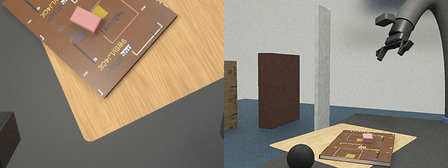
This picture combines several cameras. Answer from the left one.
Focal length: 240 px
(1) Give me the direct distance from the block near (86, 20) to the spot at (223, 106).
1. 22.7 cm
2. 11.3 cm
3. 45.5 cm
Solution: 1
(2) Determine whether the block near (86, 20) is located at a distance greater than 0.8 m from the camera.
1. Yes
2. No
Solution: 2
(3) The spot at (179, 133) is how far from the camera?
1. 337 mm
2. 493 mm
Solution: 1
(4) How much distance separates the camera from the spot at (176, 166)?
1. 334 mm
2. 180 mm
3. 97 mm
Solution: 1
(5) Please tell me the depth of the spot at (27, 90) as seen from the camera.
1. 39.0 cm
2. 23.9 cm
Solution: 1
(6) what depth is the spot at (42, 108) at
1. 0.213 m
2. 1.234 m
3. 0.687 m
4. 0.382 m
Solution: 4
